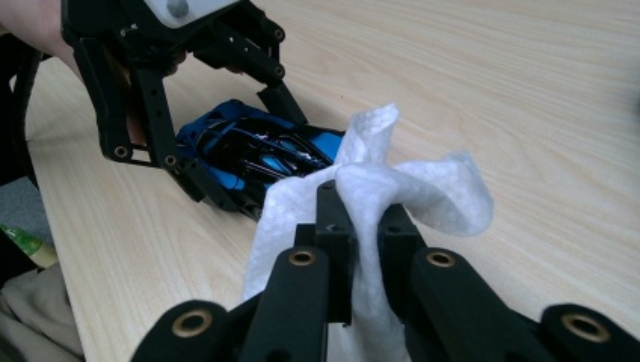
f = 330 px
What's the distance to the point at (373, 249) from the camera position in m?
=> From the lens, the point at (373, 249) is about 0.079 m away.
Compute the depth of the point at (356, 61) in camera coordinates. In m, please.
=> In camera coordinates, the point at (356, 61) has a depth of 0.290 m.
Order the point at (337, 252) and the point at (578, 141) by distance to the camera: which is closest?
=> Comparing the point at (337, 252) and the point at (578, 141), the smaller distance from the camera belongs to the point at (337, 252).
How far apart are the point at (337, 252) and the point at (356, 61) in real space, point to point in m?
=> distance from the point at (337, 252) to the point at (356, 61) is roughly 0.249 m
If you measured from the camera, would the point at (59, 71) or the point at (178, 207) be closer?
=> Of the two, the point at (59, 71) and the point at (178, 207), the one nearest the camera is the point at (178, 207).
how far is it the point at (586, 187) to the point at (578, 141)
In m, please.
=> Between the point at (586, 187) and the point at (578, 141), the distance is 0.036 m.
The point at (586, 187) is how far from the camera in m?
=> The camera depth at the point at (586, 187) is 0.170 m.
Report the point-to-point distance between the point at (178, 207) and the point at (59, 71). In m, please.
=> The distance separating the point at (178, 207) and the point at (59, 71) is roughly 0.326 m.
